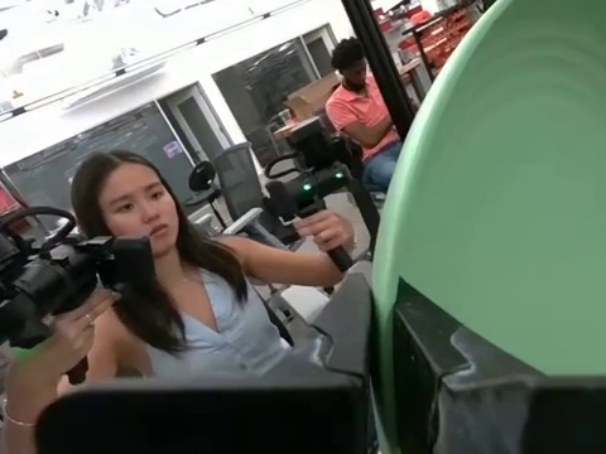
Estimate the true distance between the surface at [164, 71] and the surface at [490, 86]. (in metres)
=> approx. 5.22 m
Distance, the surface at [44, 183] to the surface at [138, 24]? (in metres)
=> approx. 1.97 m
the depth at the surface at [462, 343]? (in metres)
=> approx. 0.07 m
